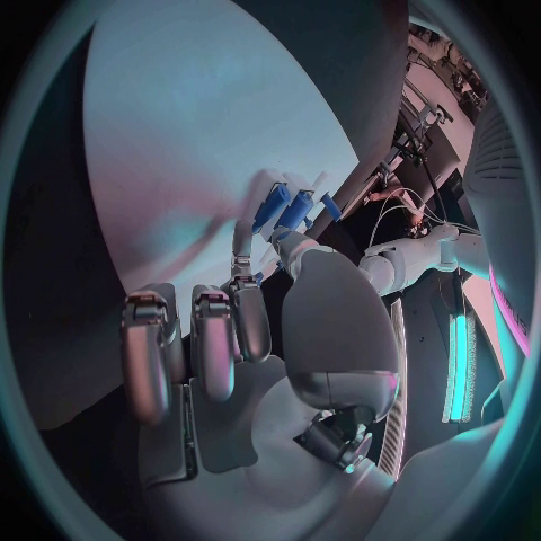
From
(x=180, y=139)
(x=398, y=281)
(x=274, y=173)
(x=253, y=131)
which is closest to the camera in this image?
(x=180, y=139)

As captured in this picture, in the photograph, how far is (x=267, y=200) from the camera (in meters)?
0.118

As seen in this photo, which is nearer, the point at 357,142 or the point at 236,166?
the point at 236,166

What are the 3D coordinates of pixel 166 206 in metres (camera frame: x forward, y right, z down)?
(0.073, -0.057, -0.029)

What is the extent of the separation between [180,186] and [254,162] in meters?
0.052

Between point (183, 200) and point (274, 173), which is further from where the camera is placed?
point (274, 173)

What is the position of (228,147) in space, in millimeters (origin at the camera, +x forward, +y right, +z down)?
(74, -22, -56)

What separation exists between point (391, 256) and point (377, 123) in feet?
0.851

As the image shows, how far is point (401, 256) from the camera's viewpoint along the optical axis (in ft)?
0.986

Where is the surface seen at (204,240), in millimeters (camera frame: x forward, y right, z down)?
(123, -53, -20)

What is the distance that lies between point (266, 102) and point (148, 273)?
0.123 m

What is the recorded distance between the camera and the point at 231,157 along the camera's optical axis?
0.081 meters

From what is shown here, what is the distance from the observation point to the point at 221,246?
15.1 centimetres

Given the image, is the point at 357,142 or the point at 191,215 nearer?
the point at 191,215

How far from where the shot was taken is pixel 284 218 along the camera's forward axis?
152mm

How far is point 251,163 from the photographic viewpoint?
9.7 cm

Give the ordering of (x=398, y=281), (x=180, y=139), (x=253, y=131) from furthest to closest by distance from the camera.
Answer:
(x=398, y=281), (x=253, y=131), (x=180, y=139)

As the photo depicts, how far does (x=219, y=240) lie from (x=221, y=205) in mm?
38

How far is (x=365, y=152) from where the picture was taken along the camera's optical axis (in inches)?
10.20

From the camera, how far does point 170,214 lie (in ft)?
0.259

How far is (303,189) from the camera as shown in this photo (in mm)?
136

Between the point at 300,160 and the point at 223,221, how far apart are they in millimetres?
86

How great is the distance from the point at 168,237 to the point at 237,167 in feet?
0.195
